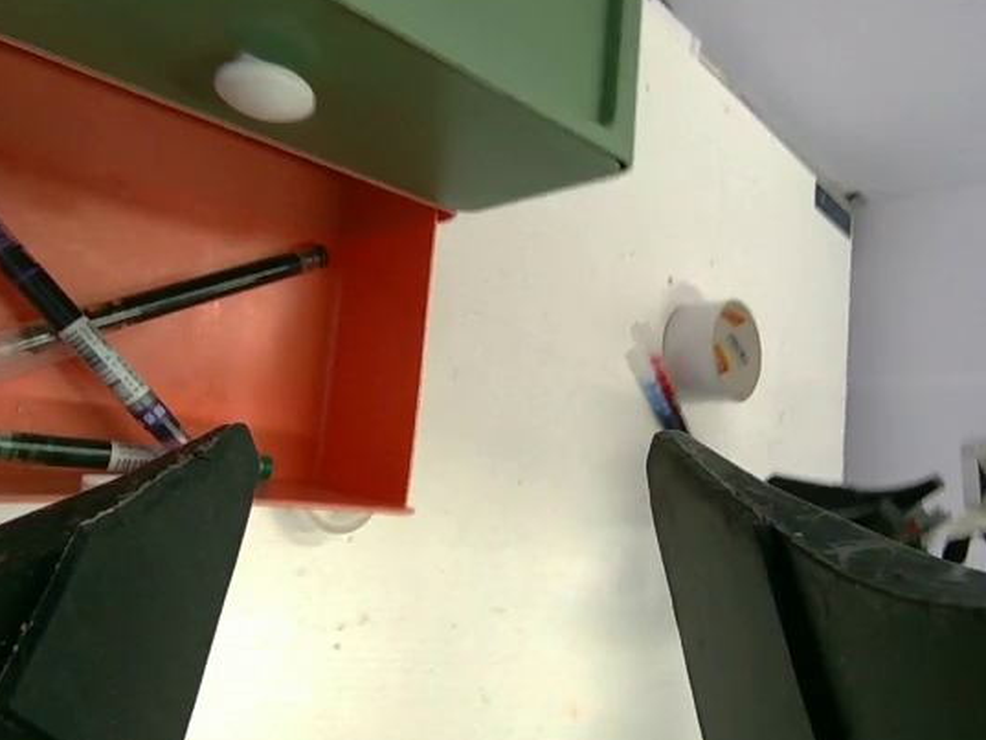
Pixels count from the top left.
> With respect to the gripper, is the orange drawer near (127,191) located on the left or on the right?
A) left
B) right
A
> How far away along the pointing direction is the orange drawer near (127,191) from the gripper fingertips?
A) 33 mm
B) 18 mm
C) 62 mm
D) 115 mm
D
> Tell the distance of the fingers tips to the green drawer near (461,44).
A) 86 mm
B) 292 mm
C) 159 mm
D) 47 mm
A
